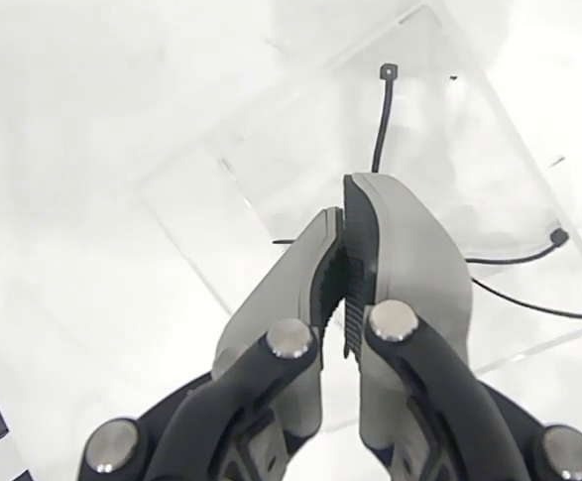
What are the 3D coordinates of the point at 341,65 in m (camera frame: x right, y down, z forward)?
(0.016, -0.053, 0.138)

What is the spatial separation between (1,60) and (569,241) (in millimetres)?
207

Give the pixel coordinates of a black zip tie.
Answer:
(384, 120)

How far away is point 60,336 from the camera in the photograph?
22.3 centimetres

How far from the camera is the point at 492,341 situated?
0.158 m

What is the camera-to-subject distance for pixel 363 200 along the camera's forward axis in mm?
114

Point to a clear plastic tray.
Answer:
[294,120]

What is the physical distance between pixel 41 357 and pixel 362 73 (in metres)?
0.199

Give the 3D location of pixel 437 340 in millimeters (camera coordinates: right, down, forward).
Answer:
(27, 18, 84)

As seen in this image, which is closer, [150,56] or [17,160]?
[150,56]

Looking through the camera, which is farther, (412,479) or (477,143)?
(477,143)

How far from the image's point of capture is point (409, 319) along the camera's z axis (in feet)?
0.285

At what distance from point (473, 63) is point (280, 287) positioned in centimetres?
8.4

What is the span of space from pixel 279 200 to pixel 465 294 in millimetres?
80

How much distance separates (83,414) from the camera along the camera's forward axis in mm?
238

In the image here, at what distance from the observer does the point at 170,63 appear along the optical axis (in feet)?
0.507

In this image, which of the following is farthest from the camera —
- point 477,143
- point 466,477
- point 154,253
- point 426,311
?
point 154,253

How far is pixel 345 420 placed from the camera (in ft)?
0.619

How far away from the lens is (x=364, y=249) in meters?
0.111
